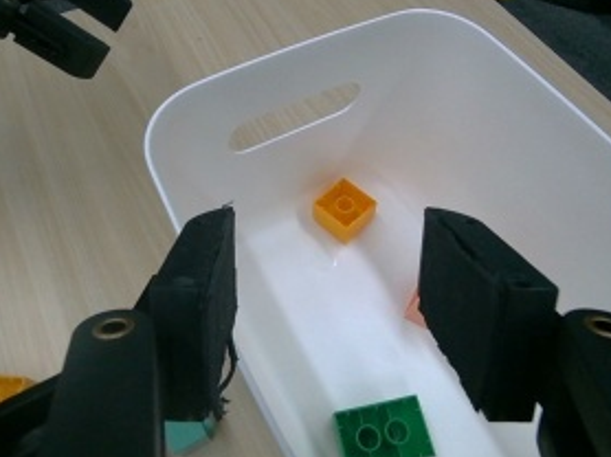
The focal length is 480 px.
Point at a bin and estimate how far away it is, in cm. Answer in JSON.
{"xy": [504, 93], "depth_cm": 24.1}
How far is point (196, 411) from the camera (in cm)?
7.5
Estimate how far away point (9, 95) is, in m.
0.395
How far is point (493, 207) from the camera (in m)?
0.283
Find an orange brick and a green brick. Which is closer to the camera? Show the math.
Orange brick: at (343, 207), depth ≈ 33.4 cm
Green brick: at (383, 429), depth ≈ 25.6 cm
Depths: 25.6 < 33.4
Closer: green brick
